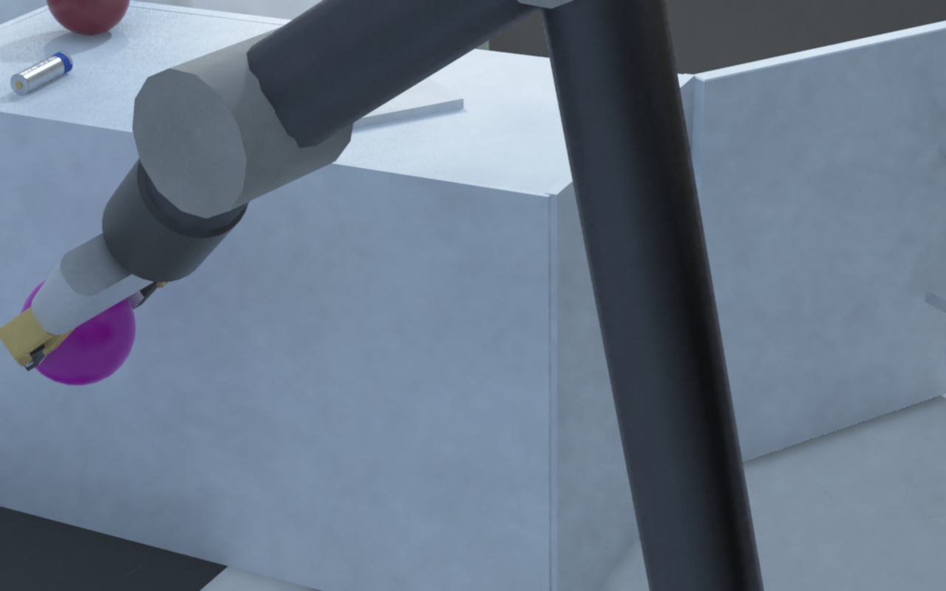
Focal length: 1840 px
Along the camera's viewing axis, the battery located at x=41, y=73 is 46 inches out.
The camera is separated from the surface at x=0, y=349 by 48 inches.
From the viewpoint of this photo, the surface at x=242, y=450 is 45 inches away.
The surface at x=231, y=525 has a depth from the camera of 46 inches.
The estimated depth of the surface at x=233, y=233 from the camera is 43 inches.
